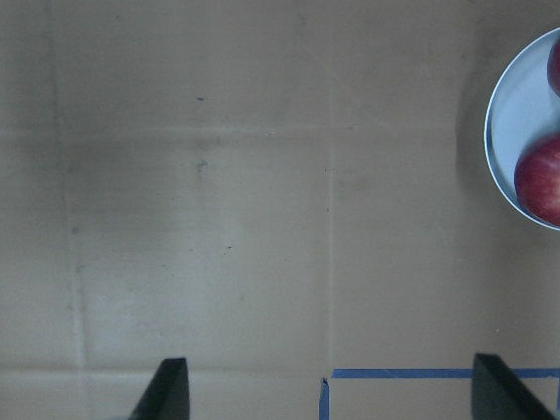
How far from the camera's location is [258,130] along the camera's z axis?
1.412ft

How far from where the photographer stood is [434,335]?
454 mm

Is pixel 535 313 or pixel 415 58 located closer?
pixel 415 58

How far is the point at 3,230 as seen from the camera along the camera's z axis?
0.458m

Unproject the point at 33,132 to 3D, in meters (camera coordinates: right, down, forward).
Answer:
(-0.231, -0.073, 0.440)

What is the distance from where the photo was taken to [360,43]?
41.3 centimetres

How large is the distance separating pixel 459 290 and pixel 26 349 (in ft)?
1.419

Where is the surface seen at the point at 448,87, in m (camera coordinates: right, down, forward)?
(0.152, -0.110, 0.416)

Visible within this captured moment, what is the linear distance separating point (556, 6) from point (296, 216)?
0.297m

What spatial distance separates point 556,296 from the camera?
17.39 inches

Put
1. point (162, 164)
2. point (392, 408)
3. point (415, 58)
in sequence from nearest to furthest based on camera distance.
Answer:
point (415, 58) → point (162, 164) → point (392, 408)

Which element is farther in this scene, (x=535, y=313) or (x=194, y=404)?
(x=194, y=404)

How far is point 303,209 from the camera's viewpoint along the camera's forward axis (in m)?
0.440

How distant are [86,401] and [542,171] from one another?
1.578 feet

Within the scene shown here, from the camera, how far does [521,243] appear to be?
43.5cm

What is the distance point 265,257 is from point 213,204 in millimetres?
71

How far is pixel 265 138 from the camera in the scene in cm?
43.1

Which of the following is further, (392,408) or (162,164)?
(392,408)

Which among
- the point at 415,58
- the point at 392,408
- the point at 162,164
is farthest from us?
the point at 392,408

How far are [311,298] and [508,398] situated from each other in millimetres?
338

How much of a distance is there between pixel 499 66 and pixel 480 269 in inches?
7.41

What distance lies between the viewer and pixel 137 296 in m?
0.462

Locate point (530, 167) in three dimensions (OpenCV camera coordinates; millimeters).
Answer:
(209, -36, 383)
